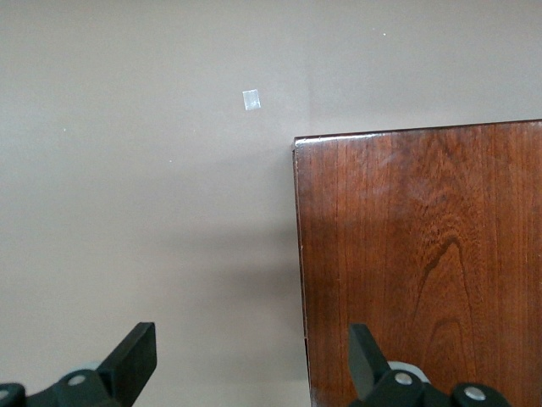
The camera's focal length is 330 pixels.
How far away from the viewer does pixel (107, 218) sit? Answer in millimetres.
563 mm

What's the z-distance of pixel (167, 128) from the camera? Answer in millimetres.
538 mm

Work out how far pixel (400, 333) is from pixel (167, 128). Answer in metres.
0.450 m

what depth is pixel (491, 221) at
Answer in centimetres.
33.7 cm

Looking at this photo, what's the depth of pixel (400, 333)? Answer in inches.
14.1 in

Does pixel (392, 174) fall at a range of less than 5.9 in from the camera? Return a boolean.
False

